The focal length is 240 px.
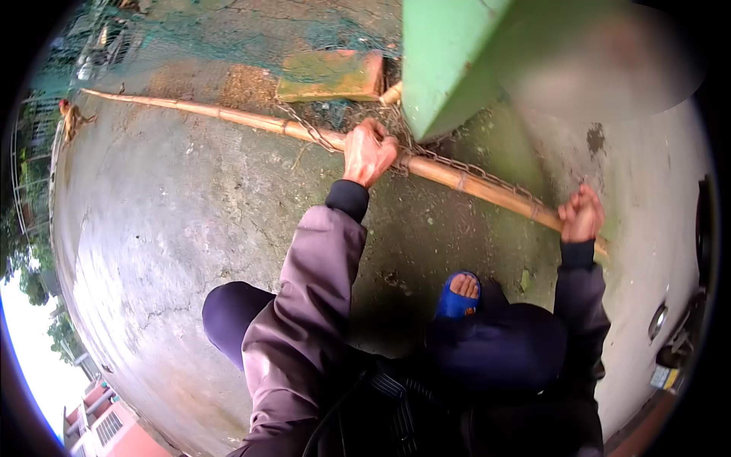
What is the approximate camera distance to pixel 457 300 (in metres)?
0.489

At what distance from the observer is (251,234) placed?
1.934ft

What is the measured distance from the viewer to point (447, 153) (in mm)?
458

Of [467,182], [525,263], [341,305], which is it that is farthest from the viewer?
[525,263]

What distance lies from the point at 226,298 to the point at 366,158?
27.5 cm

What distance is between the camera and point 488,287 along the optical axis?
19.44 inches

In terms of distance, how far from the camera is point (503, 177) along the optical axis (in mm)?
424

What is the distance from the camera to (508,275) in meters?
0.486

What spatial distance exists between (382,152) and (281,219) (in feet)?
1.109

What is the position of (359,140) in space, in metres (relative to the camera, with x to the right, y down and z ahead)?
(0.002, -0.139, 0.326)

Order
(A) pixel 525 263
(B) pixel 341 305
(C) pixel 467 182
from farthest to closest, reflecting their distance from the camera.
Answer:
(A) pixel 525 263 → (C) pixel 467 182 → (B) pixel 341 305

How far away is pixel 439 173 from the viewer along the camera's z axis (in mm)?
373

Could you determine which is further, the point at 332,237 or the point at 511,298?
the point at 511,298

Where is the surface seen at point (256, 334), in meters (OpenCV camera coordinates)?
(-0.117, 0.114, 0.234)

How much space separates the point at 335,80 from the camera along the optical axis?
1.325 ft

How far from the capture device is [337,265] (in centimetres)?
28.8

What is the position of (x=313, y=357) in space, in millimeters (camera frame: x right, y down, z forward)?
(-47, 132, 225)

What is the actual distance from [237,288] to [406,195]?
37.8cm

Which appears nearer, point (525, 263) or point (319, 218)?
point (319, 218)

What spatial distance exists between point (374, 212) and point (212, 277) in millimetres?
572

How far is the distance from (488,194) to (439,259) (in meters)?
0.215

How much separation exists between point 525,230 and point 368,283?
0.405 metres

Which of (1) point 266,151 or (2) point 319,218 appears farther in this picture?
(1) point 266,151
